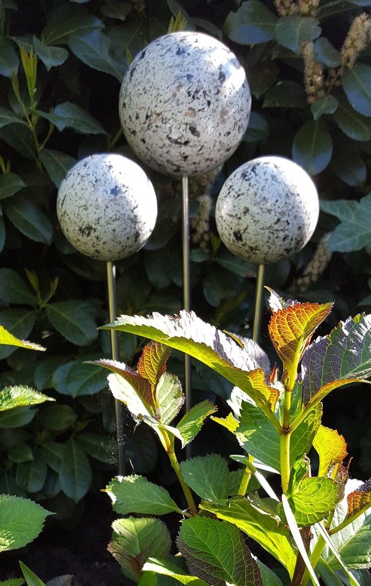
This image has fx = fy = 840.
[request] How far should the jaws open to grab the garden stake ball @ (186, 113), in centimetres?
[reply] 11.3cm
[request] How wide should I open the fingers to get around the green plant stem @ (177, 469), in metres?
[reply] 0.005m
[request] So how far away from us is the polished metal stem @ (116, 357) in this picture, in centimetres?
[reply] 79.7cm
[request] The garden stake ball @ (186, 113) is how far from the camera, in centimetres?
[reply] 71.9cm
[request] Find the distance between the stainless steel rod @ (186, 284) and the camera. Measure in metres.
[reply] 0.840m
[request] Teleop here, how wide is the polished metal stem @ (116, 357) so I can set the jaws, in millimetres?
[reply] 5mm
